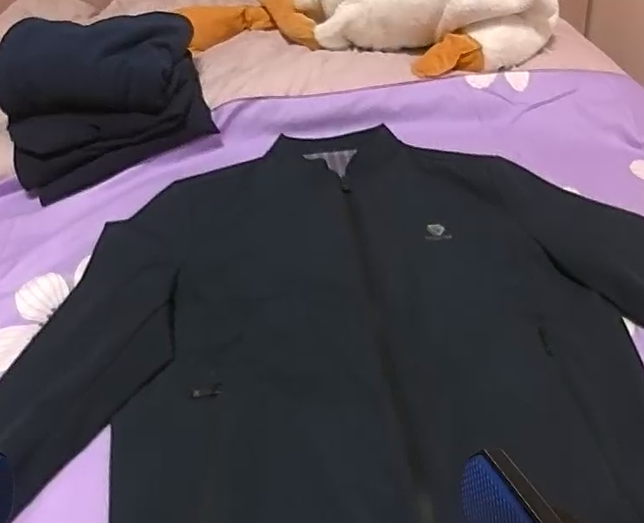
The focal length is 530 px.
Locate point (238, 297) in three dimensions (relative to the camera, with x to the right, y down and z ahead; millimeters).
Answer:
(-83, 36, 525)

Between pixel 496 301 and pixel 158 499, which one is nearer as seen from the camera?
pixel 158 499

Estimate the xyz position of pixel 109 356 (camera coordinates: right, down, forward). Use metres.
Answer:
(-0.196, 0.088, 0.461)

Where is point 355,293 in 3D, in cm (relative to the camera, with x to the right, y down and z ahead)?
(3.4, 3.1, 53.7)

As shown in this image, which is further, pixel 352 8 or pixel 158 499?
pixel 352 8

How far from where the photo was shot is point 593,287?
20.63 inches

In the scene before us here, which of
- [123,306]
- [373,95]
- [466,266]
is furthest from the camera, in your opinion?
[373,95]

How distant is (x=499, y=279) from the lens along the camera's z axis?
0.543 meters

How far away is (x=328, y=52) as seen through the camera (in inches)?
34.21

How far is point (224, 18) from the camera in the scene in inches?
38.26

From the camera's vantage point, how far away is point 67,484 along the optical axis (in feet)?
1.277

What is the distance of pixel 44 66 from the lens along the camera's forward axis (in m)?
0.653

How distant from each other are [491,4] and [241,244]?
58.1 cm

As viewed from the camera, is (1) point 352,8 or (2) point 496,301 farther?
(1) point 352,8

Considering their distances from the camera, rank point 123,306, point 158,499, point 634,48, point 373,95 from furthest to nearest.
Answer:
point 634,48
point 373,95
point 123,306
point 158,499

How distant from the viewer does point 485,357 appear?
470 mm

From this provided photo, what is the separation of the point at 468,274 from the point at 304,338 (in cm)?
18.9

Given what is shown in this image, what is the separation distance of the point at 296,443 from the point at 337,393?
0.059 m

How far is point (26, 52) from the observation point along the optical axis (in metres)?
0.651

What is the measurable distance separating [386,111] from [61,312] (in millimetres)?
538

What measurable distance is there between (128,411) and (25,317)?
0.203m

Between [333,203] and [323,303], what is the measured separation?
0.553 ft

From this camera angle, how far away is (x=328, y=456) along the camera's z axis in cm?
40.2
